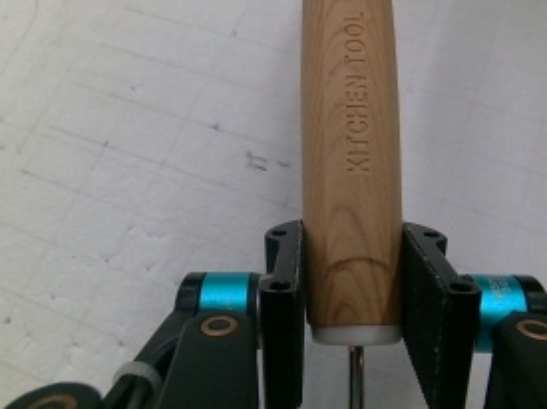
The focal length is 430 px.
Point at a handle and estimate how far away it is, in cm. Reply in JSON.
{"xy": [349, 74], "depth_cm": 10.3}
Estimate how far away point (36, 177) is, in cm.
15.4
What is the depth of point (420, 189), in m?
0.145
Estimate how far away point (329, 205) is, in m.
0.099
